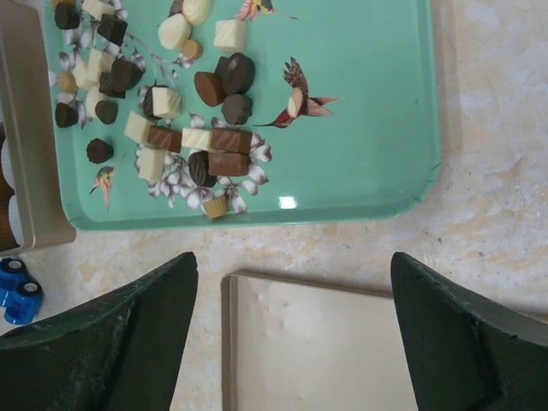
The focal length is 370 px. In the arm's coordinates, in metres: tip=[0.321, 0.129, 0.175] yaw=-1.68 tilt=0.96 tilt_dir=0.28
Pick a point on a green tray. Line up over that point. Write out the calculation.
Green tray: at (345, 166)
Spot straight below the gripper: (394, 232)
Gap right in the picture ~ -0.038 m
Gap up in the picture ~ 0.052 m
Picture right, in the arm's axes = (cos(yaw), sin(yaw)) = (cos(-1.68), sin(-1.68)) = (-0.109, -0.994)
Picture up, in the arm's axes = (-sin(yaw), cos(yaw)) = (0.994, -0.109)
Move = gap right * picture right + gap up * picture up = -0.038 * (-0.109, -0.994) + 0.052 * (0.994, -0.109) = (0.056, 0.032) m
New position = tip + move = (0.321, 0.129) + (0.056, 0.032) = (0.377, 0.161) m
Length of the move = sqrt(0.056**2 + 0.032**2) = 0.064 m
Already lined up (within 0.02 m)? 0.064 >= 0.02, so no
